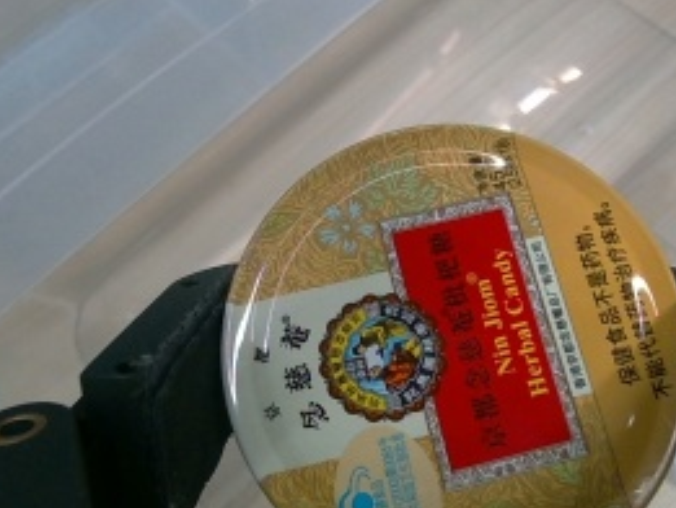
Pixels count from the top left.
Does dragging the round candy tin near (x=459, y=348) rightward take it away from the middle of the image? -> yes
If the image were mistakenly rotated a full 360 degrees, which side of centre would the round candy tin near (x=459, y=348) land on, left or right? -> right
